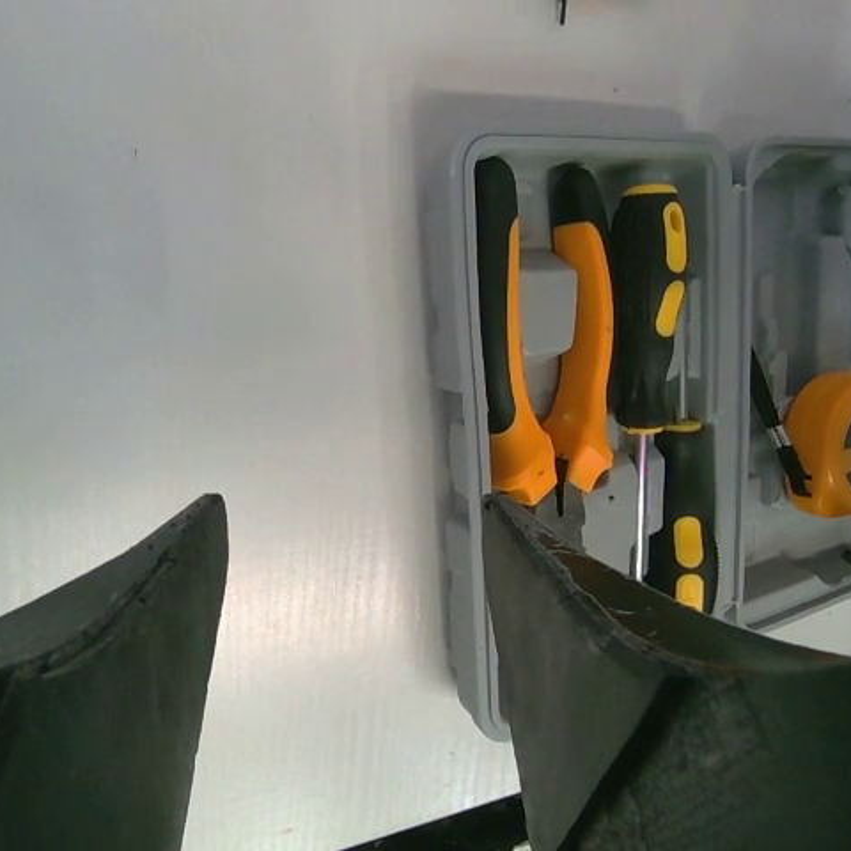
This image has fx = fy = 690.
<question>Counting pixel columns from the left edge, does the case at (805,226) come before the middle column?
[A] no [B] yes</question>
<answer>A</answer>
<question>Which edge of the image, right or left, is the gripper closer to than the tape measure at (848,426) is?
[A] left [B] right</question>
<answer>A</answer>
